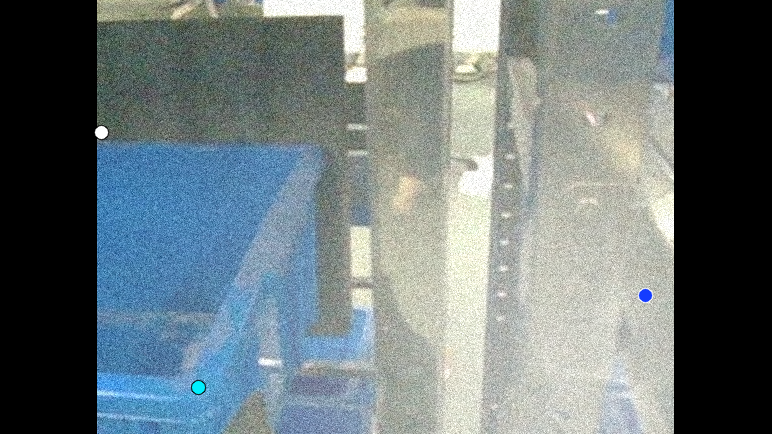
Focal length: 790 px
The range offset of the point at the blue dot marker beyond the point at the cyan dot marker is 0.070 m.
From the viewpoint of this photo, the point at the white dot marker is 0.696 m away.
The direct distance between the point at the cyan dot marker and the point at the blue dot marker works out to 0.234 m.
